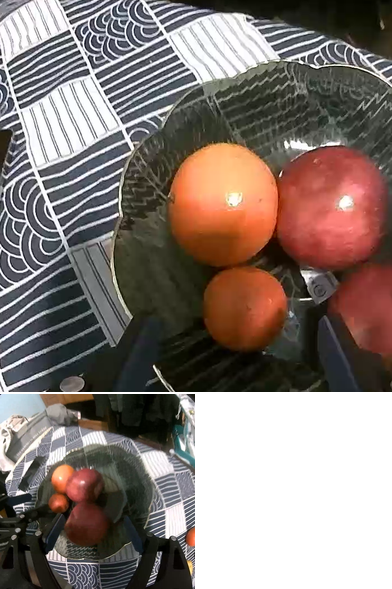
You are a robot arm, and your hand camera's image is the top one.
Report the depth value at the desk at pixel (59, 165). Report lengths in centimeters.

22.1 cm

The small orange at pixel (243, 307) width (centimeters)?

4.1 cm

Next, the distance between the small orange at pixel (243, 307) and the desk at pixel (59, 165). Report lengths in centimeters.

16.8 cm

